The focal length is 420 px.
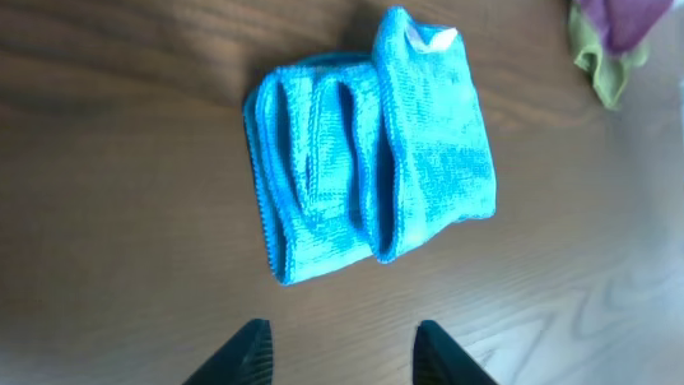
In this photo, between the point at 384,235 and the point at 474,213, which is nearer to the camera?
the point at 384,235

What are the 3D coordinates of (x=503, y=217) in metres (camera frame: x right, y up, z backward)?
(0.137, -0.021, -0.350)

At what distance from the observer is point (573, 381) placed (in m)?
0.42

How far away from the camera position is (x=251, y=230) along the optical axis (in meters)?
0.20

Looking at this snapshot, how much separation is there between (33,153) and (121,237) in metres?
0.04

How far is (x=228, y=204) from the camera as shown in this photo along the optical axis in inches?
7.67

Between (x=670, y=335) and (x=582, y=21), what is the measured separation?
1.751 feet

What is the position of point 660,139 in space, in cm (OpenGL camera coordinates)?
(52.4, 8.7, -67.8)

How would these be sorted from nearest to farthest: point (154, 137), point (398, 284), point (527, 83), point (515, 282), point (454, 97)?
point (154, 137)
point (454, 97)
point (398, 284)
point (515, 282)
point (527, 83)

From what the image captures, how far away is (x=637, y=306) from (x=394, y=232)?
0.54m

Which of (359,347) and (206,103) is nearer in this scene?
(206,103)

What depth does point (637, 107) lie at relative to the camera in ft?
2.00

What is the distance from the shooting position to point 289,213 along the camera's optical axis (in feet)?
0.63

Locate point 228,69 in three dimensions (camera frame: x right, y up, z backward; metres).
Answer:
(-0.055, 0.059, -0.198)

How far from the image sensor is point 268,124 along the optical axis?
0.19 meters

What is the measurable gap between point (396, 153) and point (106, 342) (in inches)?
5.71

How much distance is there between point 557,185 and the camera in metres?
0.42

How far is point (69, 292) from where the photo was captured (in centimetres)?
15.3

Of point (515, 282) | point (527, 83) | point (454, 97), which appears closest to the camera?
point (454, 97)

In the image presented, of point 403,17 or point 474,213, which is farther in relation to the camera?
point 474,213

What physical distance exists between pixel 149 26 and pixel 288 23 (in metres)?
0.07

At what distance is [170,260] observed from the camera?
176 mm

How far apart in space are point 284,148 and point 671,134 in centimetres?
81.8
